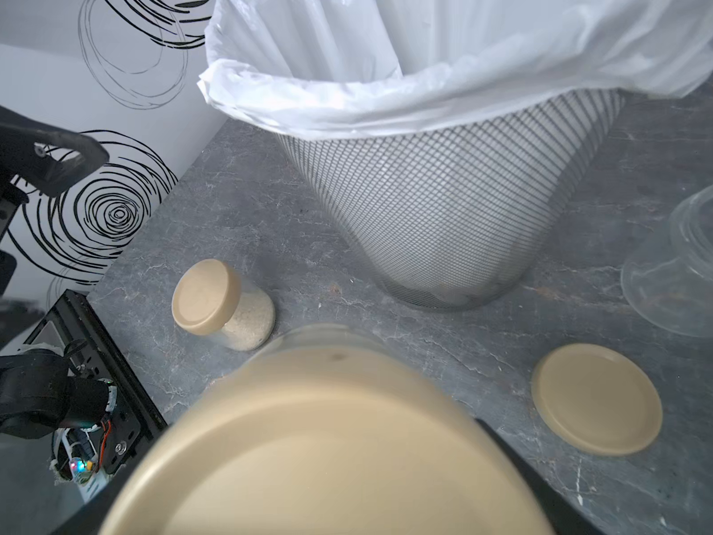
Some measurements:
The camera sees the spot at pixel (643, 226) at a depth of 33.8 centimetres.
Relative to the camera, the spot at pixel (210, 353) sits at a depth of 41.9 centimetres.
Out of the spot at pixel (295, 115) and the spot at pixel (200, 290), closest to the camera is the spot at pixel (295, 115).
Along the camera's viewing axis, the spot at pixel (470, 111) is 11.1 centimetres out.
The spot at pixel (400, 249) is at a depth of 23.4 centimetres.
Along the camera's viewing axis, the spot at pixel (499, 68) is 9.8 centimetres out.
